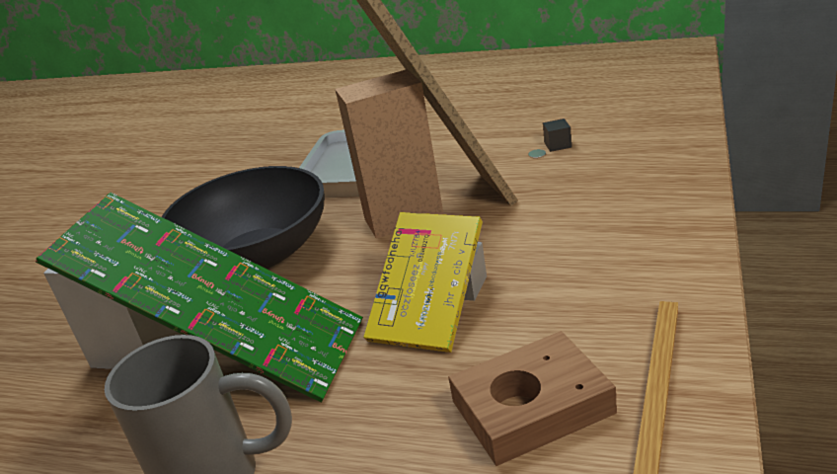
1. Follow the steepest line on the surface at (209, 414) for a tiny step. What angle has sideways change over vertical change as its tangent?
0°
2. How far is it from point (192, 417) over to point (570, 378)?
23.7 centimetres
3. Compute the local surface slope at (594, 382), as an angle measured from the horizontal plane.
0°
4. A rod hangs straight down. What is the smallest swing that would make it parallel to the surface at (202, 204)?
25°
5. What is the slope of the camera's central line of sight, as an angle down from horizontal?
31°
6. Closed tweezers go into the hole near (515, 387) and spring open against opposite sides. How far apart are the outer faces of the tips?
3.3 centimetres
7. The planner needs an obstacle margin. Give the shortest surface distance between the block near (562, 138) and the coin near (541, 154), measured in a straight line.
0.5 centimetres
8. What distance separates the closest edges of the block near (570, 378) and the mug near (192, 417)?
10.9 centimetres
